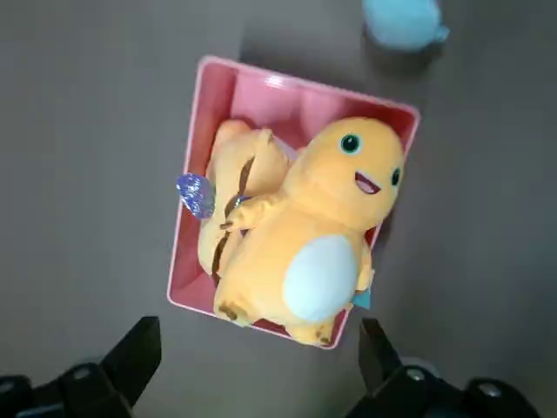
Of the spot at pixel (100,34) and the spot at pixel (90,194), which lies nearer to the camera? Going with the spot at pixel (100,34).
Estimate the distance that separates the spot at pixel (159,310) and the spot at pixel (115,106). Close to 34.2 centimeters.
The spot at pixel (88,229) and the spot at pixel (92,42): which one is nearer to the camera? The spot at pixel (92,42) is closer.
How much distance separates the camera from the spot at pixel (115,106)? 49.1 centimeters from the camera.
